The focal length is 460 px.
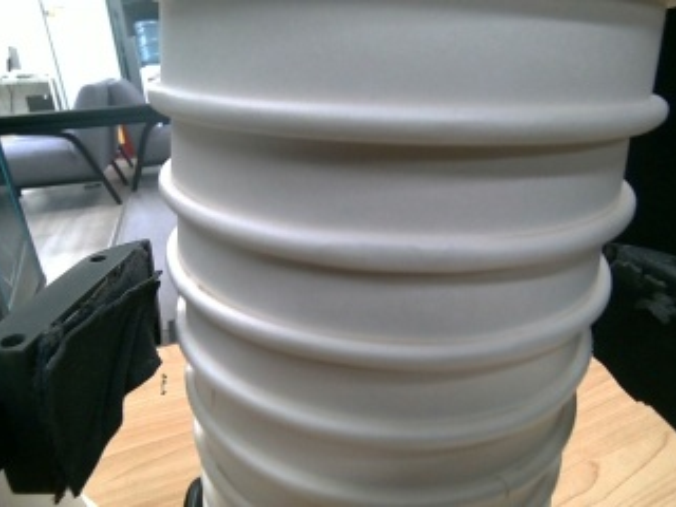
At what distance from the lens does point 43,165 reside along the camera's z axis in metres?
2.788

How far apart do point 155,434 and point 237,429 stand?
31.1 cm

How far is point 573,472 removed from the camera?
290mm

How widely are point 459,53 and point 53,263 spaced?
261.4 centimetres

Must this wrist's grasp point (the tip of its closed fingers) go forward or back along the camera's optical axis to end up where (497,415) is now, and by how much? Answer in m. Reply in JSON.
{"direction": "back", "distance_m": 0.056}

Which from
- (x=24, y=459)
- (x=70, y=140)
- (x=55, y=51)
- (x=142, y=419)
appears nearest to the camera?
(x=24, y=459)

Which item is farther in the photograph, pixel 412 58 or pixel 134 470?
pixel 134 470

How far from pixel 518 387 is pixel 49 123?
1.137m

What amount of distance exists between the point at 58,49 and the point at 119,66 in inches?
19.92

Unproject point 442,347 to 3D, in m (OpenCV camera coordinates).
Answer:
(0.012, 0.011, 0.052)

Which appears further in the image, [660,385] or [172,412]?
[172,412]

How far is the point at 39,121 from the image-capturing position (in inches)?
37.18

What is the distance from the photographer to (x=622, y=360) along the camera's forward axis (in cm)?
8.8

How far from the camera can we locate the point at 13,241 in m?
1.608

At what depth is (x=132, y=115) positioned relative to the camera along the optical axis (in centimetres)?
100.3

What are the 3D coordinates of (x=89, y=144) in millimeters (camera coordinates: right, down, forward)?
(-1672, -732, 3034)

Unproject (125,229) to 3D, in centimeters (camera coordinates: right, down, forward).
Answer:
(-123.7, -14.1, 263.6)

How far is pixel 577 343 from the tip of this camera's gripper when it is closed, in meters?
0.056

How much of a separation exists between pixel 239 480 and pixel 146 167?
3.886m

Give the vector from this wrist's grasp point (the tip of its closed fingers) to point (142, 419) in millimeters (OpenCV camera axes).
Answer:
(-155, 119, 229)

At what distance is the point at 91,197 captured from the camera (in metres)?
3.278

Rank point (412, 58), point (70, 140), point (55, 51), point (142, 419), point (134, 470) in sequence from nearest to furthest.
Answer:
point (412, 58) < point (134, 470) < point (142, 419) < point (70, 140) < point (55, 51)

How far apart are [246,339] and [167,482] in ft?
0.946

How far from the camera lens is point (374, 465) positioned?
0.058 m

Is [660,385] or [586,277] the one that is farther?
[660,385]

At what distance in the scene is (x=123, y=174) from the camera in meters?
3.567

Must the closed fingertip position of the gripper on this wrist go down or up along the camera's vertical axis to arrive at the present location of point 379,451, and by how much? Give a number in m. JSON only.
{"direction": "down", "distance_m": 0.017}
